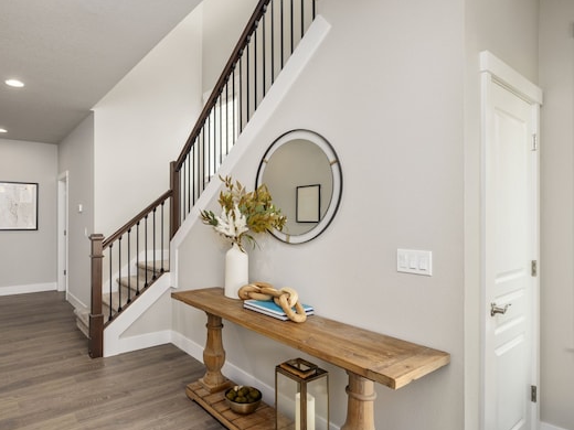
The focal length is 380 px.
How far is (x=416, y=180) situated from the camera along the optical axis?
1832 mm

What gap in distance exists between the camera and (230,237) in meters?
2.69

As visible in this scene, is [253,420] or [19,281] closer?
[253,420]

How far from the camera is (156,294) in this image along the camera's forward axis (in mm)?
3909

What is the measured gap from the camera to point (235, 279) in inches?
106

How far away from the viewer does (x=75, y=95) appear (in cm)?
401

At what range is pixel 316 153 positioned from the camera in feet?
7.63

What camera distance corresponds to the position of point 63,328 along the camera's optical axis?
14.6 ft

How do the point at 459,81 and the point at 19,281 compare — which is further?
the point at 19,281

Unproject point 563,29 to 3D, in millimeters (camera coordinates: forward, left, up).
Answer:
(2226, -1568, 1058)

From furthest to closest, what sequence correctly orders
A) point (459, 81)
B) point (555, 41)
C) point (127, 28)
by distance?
point (127, 28) > point (555, 41) > point (459, 81)

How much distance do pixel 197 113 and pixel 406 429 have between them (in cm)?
479

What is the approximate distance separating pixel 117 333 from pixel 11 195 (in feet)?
13.7

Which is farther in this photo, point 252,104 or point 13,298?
point 13,298

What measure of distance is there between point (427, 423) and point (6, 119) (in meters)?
5.89

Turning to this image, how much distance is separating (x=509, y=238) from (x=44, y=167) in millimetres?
7030

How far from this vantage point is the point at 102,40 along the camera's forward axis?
9.24 feet

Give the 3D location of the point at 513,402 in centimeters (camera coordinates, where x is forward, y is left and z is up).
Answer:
(210, -121, -101)

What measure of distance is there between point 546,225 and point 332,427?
1721 mm

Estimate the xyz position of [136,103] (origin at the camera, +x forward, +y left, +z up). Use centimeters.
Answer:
(491, 197, 146)

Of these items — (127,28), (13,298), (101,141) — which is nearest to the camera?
(127,28)

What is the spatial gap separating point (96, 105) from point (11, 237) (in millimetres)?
3345

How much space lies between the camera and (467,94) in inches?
66.8
